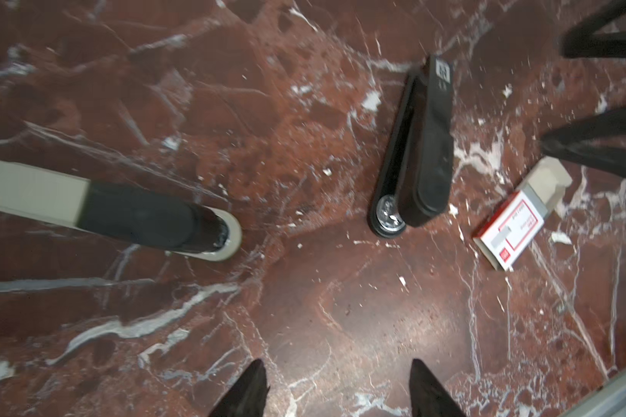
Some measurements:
am I lined up on the black stapler at x=416, y=176 to within 50 millimeters
A) No
B) Yes

A) No

Quick sanity check: is the box at x=508, y=231 closer than 470 millimeters to the end effector tips?
A) No
B) Yes

B) Yes

What's the along-axis gap between the gripper tips and the black stapler at x=416, y=176?
A) 184 millimeters
B) 106 millimeters

B) 106 millimeters

